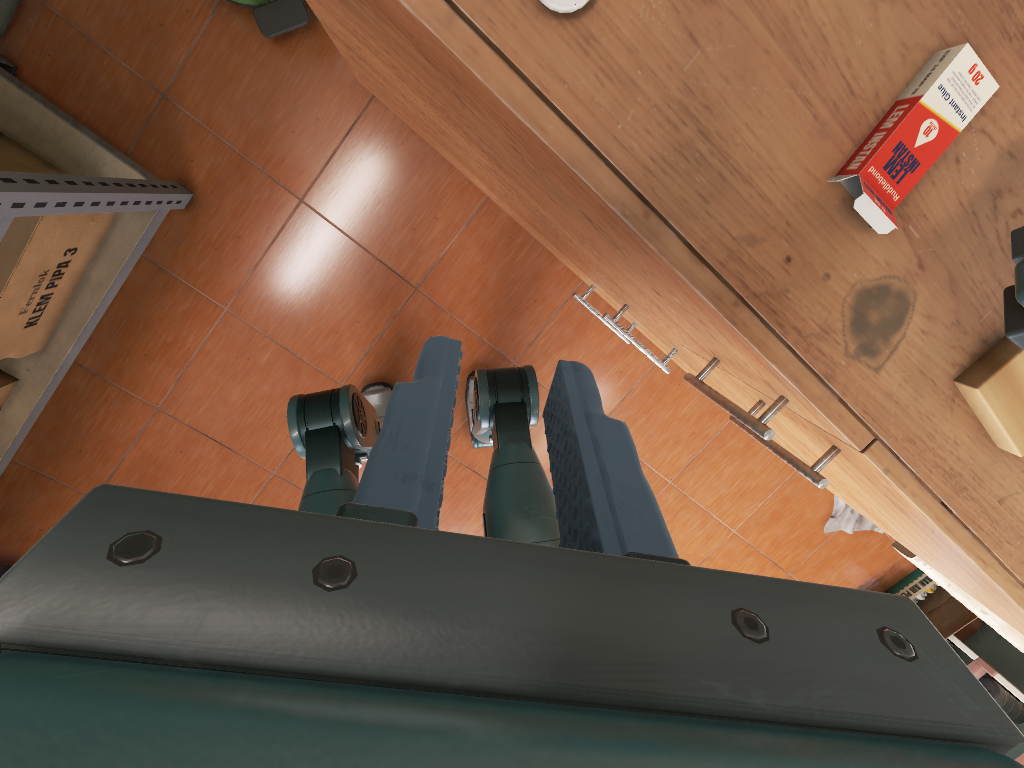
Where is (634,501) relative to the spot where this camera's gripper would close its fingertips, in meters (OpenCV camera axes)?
(0.026, 0.025, -0.054)

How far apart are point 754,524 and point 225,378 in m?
1.54

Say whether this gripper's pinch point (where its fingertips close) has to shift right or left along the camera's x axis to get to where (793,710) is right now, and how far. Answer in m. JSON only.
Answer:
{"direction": "right", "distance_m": 0.033}

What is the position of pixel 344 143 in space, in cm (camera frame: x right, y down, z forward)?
(-34.9, -50.1, 105.6)

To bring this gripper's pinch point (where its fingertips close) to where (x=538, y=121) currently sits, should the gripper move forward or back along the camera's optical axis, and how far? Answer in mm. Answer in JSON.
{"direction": "forward", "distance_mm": 170}

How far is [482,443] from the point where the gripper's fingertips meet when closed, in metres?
1.04

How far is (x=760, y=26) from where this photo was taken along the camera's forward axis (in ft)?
1.05

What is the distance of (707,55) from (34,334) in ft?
3.98

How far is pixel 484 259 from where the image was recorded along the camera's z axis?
1178 millimetres

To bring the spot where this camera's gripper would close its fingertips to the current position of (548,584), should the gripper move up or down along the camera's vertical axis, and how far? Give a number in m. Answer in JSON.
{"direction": "down", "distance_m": 0.026}

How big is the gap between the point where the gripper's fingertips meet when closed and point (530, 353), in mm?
1125

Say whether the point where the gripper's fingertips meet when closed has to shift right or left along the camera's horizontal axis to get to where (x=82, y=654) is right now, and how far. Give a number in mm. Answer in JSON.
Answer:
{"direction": "left", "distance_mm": 36}

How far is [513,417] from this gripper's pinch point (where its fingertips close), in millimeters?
628

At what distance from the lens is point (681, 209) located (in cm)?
35.3

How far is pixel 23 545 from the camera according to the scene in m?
1.26

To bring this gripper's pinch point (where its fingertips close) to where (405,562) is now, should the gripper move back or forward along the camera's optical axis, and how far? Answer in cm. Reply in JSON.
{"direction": "back", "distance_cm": 9.3}

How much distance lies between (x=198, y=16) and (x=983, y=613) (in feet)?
6.86

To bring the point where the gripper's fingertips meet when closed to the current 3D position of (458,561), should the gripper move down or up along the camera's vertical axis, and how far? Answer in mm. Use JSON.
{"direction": "down", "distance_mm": 23}

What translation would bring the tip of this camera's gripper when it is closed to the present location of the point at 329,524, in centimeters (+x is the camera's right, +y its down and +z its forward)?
(-2.0, 1.9, -9.1)

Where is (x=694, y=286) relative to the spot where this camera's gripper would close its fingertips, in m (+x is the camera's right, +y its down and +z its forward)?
(0.138, -0.071, 0.223)
